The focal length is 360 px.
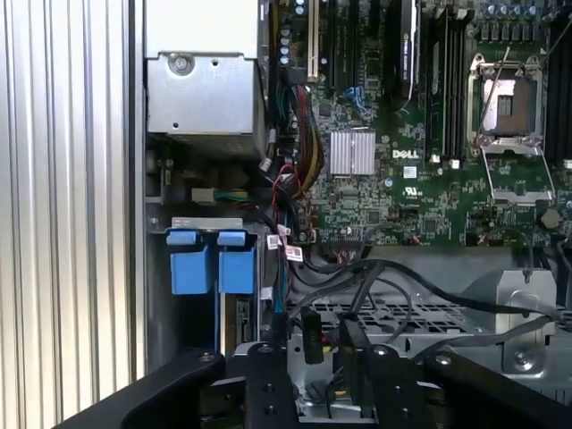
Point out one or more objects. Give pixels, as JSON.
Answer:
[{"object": "small black rectangular connector", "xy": [312, 338]}]

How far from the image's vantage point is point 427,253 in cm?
37.1

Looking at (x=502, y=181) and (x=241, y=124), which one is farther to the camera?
(x=502, y=181)

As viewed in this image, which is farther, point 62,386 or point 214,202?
point 62,386

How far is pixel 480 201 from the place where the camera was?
1.179 ft

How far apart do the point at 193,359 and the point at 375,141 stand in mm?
297

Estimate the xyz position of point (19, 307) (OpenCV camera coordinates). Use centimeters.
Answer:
(-28.4, 9.5, 37.3)

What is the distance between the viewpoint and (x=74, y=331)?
37.5cm

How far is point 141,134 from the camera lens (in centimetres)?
20.2

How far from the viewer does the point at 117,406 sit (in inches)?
3.27

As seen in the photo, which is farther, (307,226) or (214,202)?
(307,226)

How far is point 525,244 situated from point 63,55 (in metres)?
0.513

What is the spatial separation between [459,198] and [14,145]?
46.3 centimetres

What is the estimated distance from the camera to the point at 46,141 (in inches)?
14.30

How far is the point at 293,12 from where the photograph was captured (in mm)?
338

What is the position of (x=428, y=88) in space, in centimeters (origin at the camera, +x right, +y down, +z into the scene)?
(13.9, -12.8, 34.2)

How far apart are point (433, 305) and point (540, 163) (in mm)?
180

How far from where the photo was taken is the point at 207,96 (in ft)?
0.678
